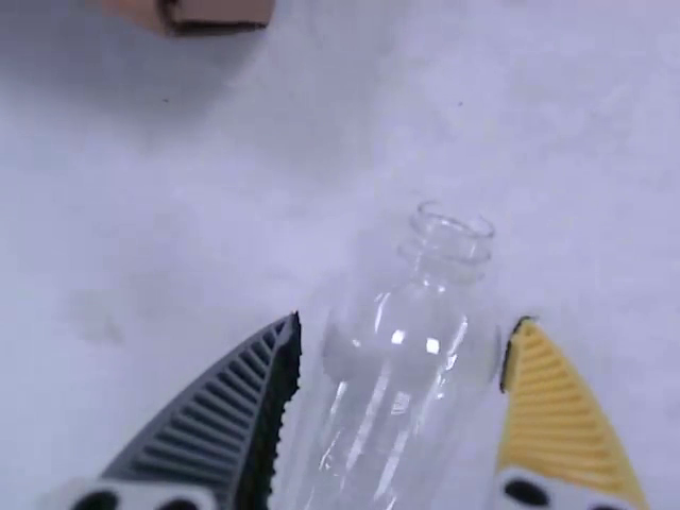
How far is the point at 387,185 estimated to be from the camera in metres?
0.137

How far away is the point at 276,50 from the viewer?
0.127 meters

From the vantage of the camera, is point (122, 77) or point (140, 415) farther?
point (140, 415)

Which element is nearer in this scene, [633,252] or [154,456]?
[154,456]

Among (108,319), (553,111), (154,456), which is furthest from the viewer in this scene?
(108,319)

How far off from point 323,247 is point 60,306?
0.322ft

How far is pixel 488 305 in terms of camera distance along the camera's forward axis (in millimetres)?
147

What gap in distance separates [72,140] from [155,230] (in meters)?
0.035

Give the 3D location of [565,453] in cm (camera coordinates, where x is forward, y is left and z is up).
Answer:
(8.5, -4.0, -3.4)

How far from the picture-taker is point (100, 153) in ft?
0.474

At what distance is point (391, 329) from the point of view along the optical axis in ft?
0.506

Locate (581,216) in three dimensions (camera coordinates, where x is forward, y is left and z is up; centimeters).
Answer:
(13.4, -6.7, 1.2)

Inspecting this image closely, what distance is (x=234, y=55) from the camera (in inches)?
5.05

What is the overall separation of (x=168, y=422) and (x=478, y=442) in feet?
0.382

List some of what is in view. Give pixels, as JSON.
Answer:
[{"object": "clear bottle", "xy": [400, 361]}, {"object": "box", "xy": [211, 14]}]

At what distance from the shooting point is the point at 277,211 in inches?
5.69

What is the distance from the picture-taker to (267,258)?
5.94 inches
